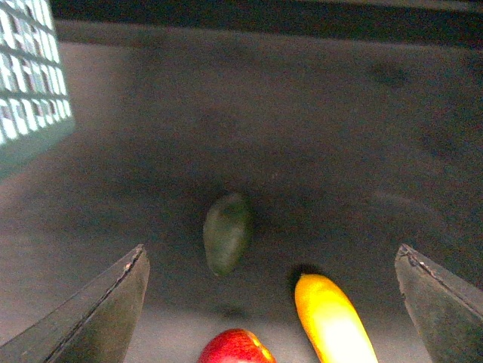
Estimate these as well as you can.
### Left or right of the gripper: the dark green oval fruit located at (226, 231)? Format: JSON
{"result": "left"}

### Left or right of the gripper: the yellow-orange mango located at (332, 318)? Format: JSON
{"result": "right"}

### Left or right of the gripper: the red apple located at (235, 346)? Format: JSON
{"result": "left"}

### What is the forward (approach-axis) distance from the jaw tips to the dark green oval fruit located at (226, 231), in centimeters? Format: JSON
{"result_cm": 18.3}

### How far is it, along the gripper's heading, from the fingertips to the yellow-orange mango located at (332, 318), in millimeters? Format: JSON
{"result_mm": 101}

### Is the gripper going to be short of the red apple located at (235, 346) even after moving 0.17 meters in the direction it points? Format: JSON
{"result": false}

